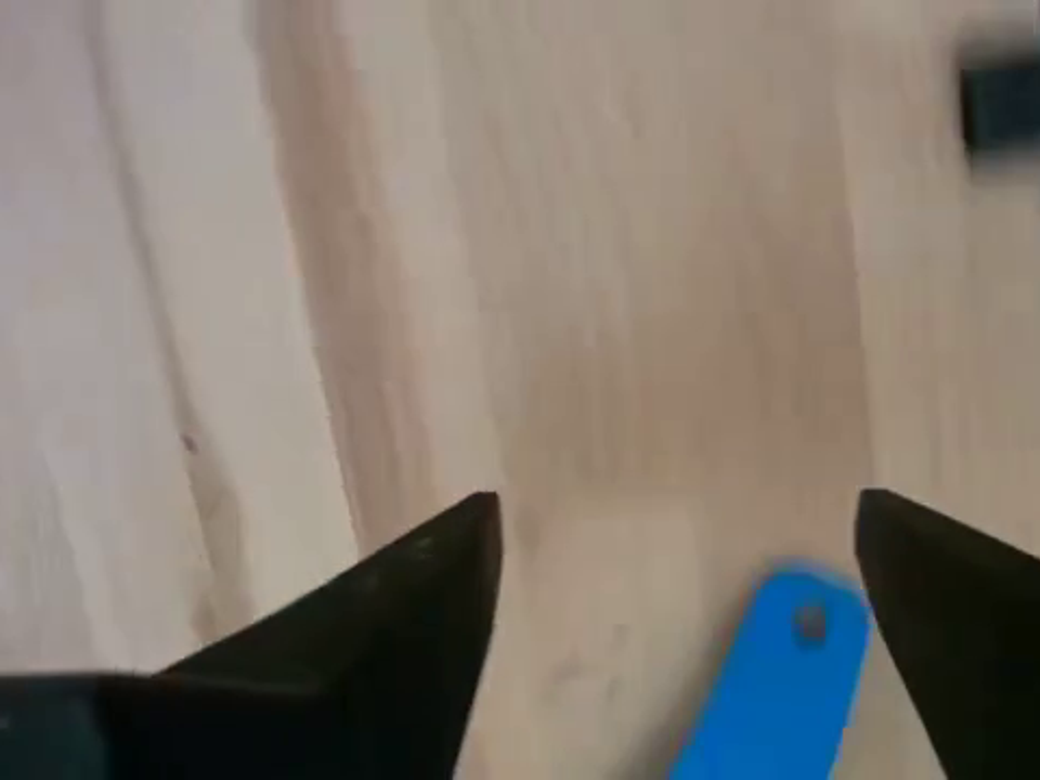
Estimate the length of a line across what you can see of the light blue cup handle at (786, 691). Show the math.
Real span ≈ 3.7 cm
Edges: (722, 661), (849, 720)
Span in pixels = √((849 − 722)² + (720 − 661)²) = 140 px
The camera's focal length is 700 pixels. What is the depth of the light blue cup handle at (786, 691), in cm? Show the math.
Distance from the camera = focal length × real span ÷ span in pixels = 700 × 3.7 ÷ 140 = 18.5 cm
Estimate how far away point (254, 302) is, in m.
0.194
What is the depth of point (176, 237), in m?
0.194
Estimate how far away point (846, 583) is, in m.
0.189
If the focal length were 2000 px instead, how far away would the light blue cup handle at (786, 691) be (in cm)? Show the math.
Distance from the camera = focal length × real span ÷ span in pixels = 2000 × 3.7 ÷ 140 = 52.9 cm
